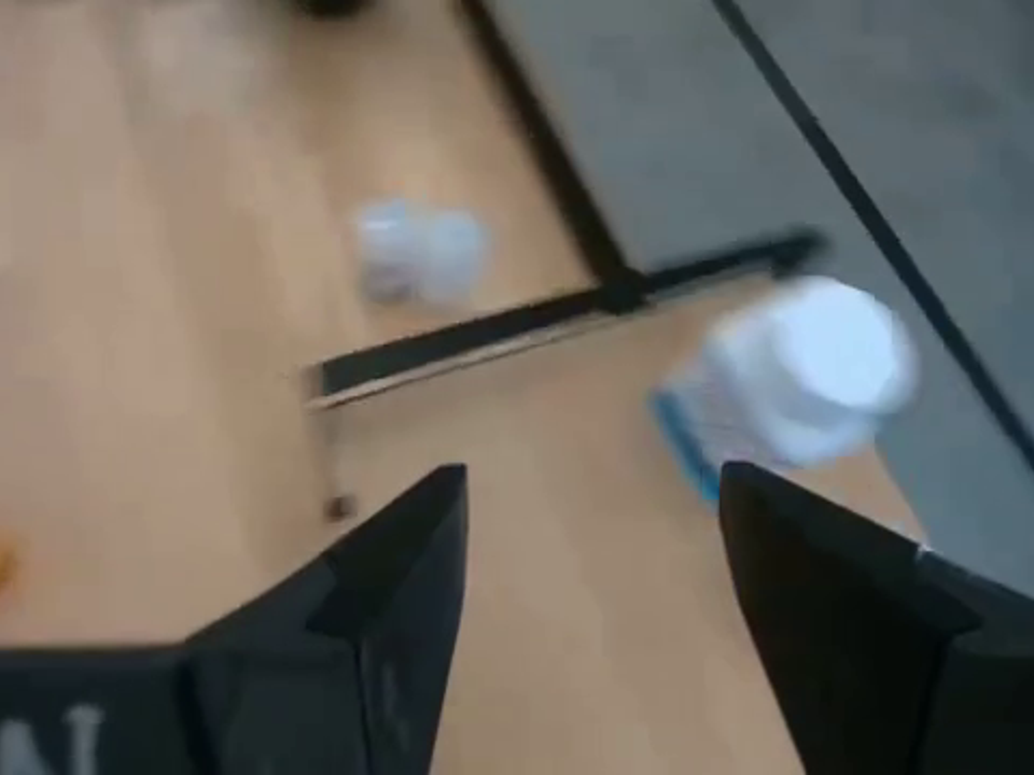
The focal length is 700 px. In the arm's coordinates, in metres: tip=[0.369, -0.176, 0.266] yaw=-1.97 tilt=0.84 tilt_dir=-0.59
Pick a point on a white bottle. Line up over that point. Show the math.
White bottle: pixel (802, 375)
Spot straight below the gripper: (475, 613)
Error right in the image ≈ 0.072 m
Error up in the image ≈ 0.051 m
Image right, in the arm's axes = (cos(yaw), sin(yaw)) = (cos(-1.97), sin(-1.97)) = (-0.389, -0.921)
Image up, in the arm's axes = (-sin(yaw), cos(yaw)) = (0.921, -0.389)
Move = error right * image right + error up * image up = 0.072 * (-0.389, -0.921) + 0.051 * (0.921, -0.389) = (0.019, -0.086) m
Target = tip + move = (0.369, -0.176) + (0.019, -0.086) = (0.388, -0.262) m
Distance to move = sqrt(0.019^2 + (-0.086)^2) = 0.088 m
Lined up before moving (within 0.02 m)? 0.088 >= 0.02, so no
